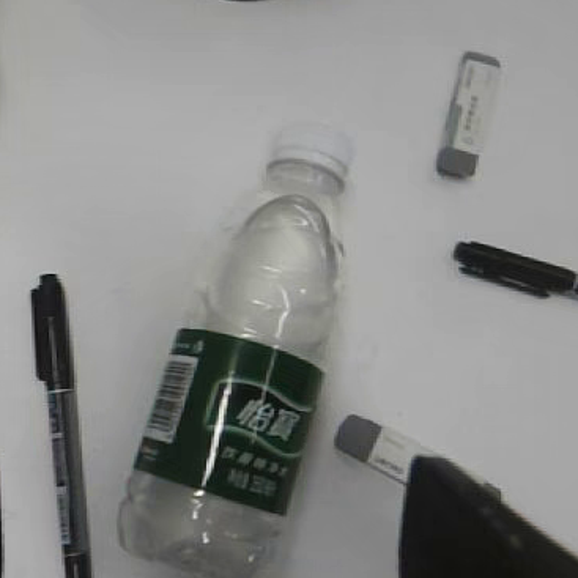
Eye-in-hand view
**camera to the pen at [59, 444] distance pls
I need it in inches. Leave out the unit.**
12.0

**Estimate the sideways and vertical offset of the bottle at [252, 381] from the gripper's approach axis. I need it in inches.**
right 0.8, then down 1.7

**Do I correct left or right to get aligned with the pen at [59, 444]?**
left

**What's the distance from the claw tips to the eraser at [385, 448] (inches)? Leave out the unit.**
8.0

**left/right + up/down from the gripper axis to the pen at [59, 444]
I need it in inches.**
left 2.0, then down 3.4

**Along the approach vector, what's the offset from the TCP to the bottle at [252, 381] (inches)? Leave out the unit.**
5.4

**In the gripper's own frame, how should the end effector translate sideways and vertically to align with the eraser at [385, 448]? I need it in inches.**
right 3.0, then down 3.4

